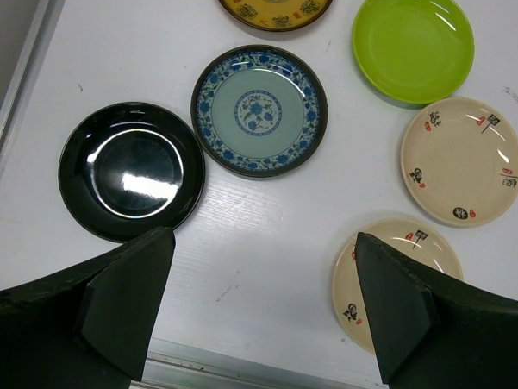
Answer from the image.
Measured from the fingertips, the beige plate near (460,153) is 0.350 metres away.
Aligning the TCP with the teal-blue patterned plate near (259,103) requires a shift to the left.
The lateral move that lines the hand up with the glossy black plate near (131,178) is 0.150 metres to the left.
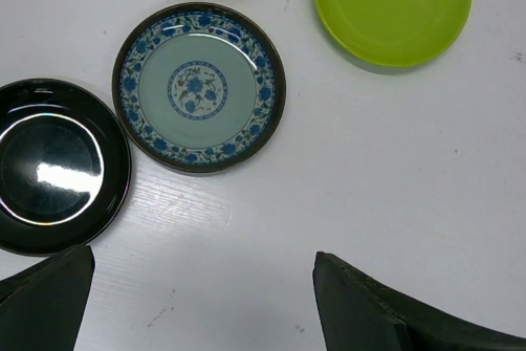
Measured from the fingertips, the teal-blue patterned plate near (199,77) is 0.259 metres away.
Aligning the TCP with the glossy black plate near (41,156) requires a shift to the left.
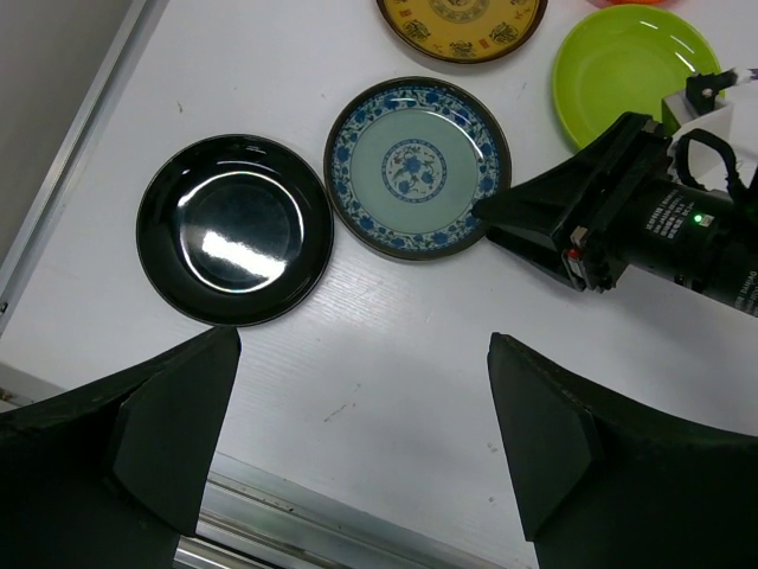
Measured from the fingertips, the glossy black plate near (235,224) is 0.251 metres away.
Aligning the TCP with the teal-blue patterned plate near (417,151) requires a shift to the right.
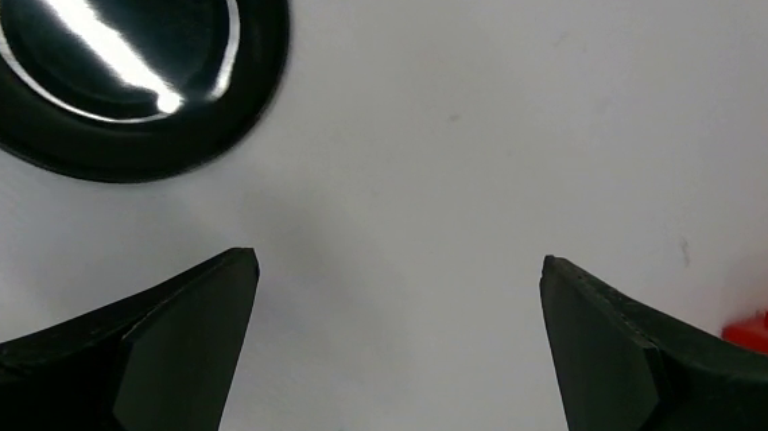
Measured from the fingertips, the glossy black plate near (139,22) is 0.180 metres away.
